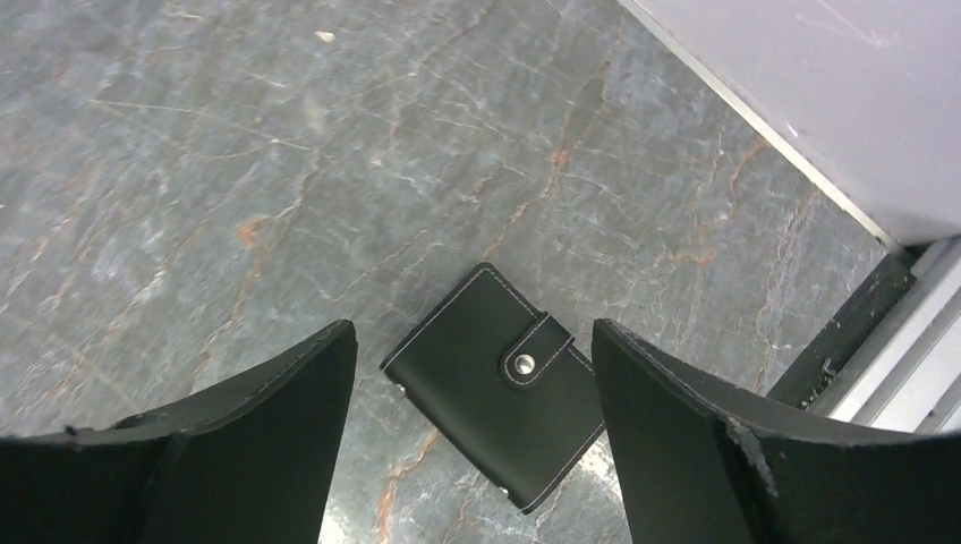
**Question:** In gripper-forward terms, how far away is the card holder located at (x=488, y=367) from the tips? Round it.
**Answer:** 4 centimetres

